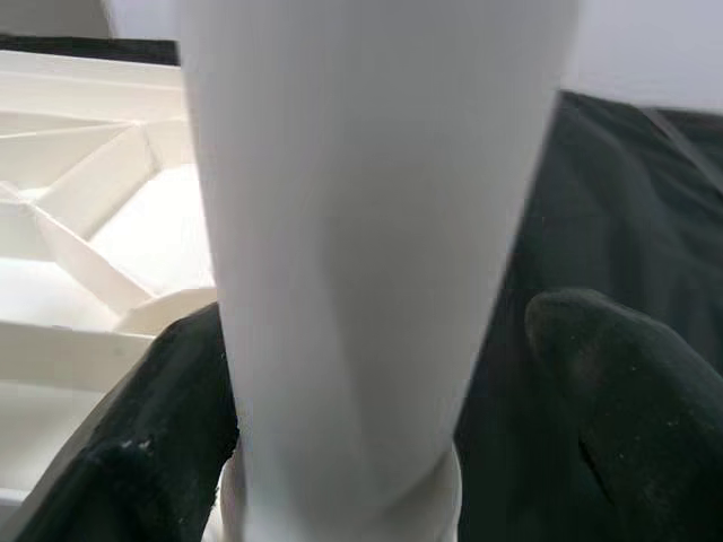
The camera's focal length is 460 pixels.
**Question:** Let me know the depth of the spot at pixel x=649, y=106. [inches]
**Answer:** 16.7 inches

**Question:** What distance is the spot at pixel x=242, y=356 from the camera at in inches?
**Answer:** 2.4 inches

**Question:** Please identify which of the spot at pixel x=557, y=339 and the spot at pixel x=671, y=392 is nearest the camera.
**Answer:** the spot at pixel x=671, y=392

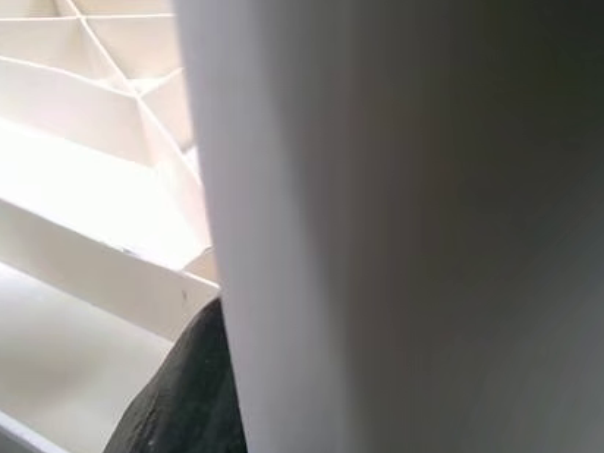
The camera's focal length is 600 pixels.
**Question:** Let me know the depth of the white leg at x=462, y=216. [inches]
**Answer:** 1.9 inches

**Question:** What distance is the spot at pixel x=22, y=383 from the camera at in inches?
**Answer:** 6.6 inches

**Question:** Please identify which of the spot at pixel x=157, y=411 and the spot at pixel x=107, y=308 is nearest the camera.
**Answer:** the spot at pixel x=157, y=411

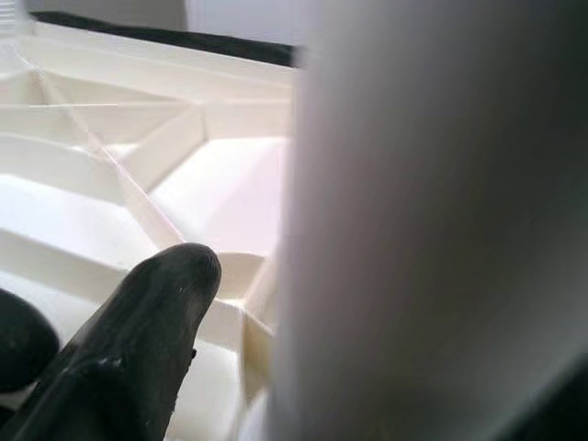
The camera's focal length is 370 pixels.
**Question:** Let me know the depth of the spot at pixel x=493, y=117. [inches]
**Answer:** 3.6 inches

**Question:** What distance is the spot at pixel x=514, y=29 from the camera at in inches?
**Answer:** 3.5 inches

**Question:** Please identify which of the spot at pixel x=479, y=151 and the spot at pixel x=169, y=379 is nearest the camera.
**Answer:** the spot at pixel x=169, y=379

